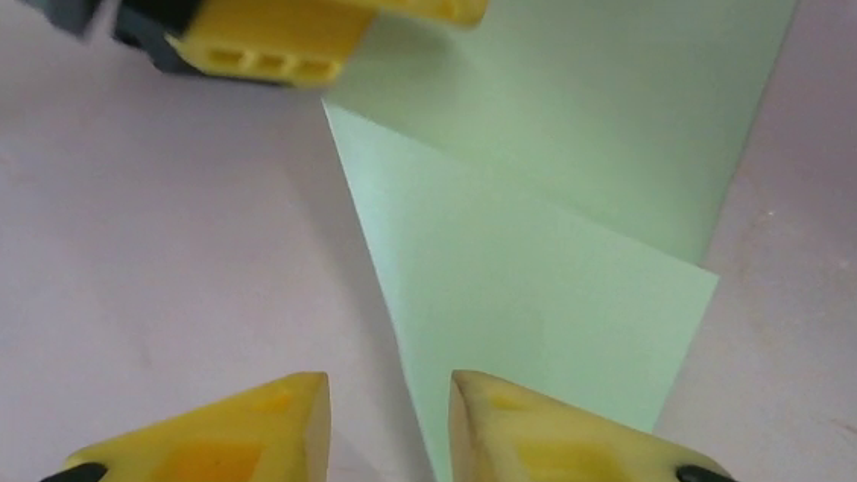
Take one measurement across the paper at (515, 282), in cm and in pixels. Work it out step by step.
Physical size ≈ 6.5 cm
Endpoints: (391, 320), (644, 244)
Apparent size = √((644 − 391)² + (320 − 244)²) = 264 px
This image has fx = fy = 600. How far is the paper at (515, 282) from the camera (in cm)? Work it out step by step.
Depth = focal length × physical size / apparent size = 600 × 6.5 / 264 = 14.8 cm
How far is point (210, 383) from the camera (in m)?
0.158
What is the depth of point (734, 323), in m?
0.134
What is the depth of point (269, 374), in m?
0.156
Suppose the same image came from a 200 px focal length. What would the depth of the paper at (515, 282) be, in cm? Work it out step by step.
Depth = focal length × physical size / apparent size = 200 × 6.5 / 264 = 4.9 cm
